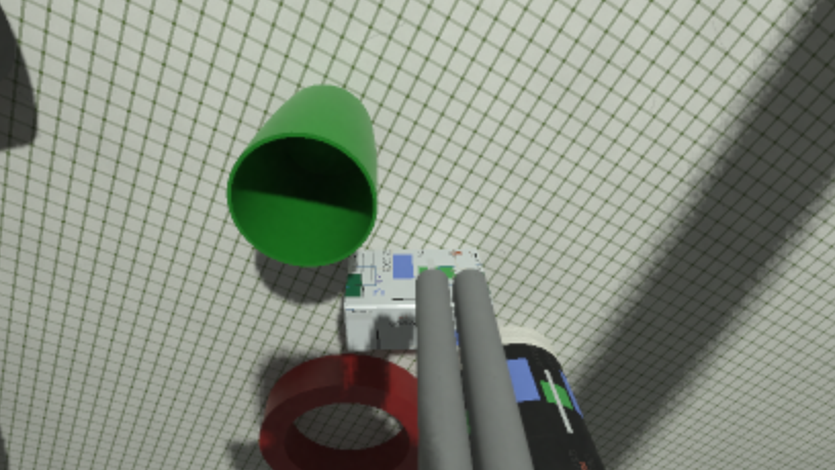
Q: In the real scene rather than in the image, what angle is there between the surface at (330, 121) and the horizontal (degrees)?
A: about 89 degrees
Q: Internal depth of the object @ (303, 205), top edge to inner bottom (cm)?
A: about 6.9 centimetres
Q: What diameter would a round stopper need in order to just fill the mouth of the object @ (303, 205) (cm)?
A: about 4.4 centimetres
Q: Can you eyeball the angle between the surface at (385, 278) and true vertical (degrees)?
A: about 0 degrees
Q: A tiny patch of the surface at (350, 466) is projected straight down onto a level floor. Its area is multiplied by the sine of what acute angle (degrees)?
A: about 0 degrees
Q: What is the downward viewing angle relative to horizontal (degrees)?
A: about 60 degrees
